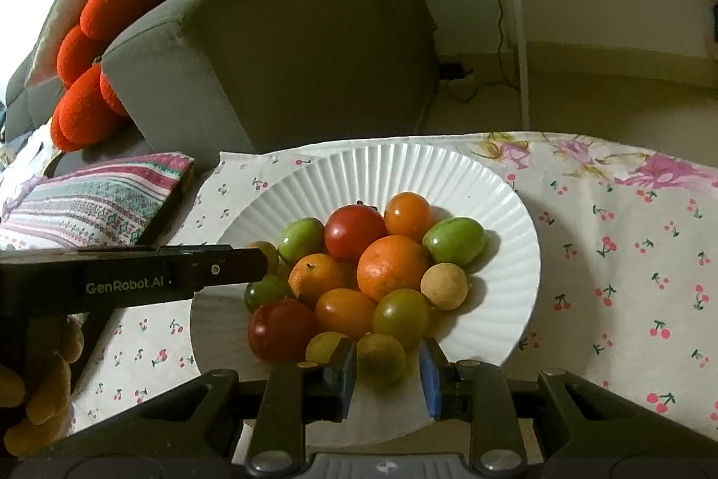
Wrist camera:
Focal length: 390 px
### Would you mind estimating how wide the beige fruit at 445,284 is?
1.0 inches

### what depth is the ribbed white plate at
7.1 inches

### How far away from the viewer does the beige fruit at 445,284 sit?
7.6 inches

